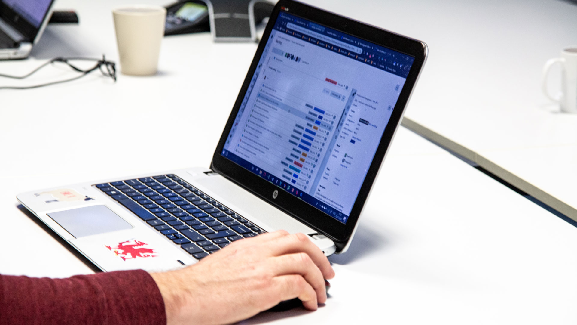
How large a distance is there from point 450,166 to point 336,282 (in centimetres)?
48

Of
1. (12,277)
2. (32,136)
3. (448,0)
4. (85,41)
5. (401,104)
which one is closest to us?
(12,277)

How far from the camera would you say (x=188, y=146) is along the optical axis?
3.64 feet

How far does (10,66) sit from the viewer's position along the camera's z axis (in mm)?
1533

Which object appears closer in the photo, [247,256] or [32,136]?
[247,256]

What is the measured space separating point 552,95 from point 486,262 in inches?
32.3

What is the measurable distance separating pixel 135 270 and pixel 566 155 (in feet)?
2.84

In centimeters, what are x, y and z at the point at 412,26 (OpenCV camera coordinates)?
(46, -50, 214)

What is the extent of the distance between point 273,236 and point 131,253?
174 mm

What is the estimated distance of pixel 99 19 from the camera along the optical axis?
207cm

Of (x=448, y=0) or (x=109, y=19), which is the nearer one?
(x=109, y=19)

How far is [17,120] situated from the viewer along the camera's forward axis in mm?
1169

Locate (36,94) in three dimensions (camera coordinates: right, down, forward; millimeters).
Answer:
(-581, -156, 1333)

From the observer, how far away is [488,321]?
0.65m

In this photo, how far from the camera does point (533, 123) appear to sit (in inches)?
50.0

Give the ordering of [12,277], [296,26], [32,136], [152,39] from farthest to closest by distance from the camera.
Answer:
[152,39] → [32,136] → [296,26] → [12,277]

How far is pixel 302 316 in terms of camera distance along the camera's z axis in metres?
0.65

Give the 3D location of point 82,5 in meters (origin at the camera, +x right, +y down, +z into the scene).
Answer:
(-0.80, -0.61, 2.25)

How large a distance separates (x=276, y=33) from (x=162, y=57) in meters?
0.87

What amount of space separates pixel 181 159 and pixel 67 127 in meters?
0.28

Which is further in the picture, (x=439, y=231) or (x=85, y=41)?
(x=85, y=41)

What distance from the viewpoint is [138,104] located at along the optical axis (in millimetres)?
1324

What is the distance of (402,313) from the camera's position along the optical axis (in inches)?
25.9
